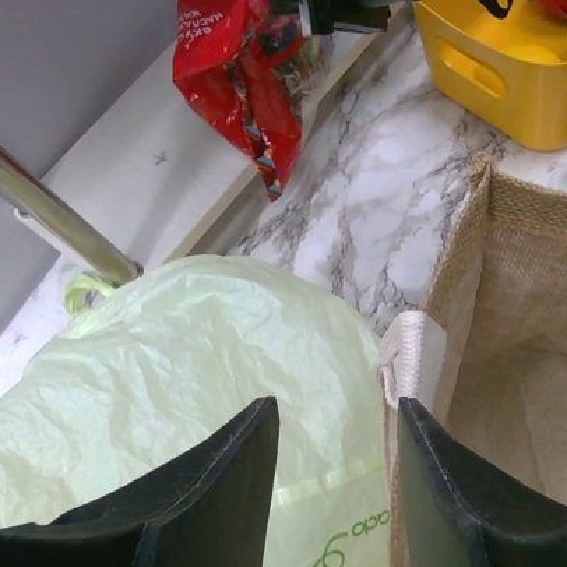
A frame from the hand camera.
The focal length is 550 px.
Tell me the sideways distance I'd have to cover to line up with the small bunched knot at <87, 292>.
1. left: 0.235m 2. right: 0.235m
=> 1.
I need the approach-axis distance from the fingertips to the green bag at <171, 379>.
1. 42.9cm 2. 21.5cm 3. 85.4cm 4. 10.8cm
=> 4.
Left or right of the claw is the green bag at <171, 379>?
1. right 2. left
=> 2.
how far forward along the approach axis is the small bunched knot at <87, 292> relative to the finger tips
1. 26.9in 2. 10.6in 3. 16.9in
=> 2.
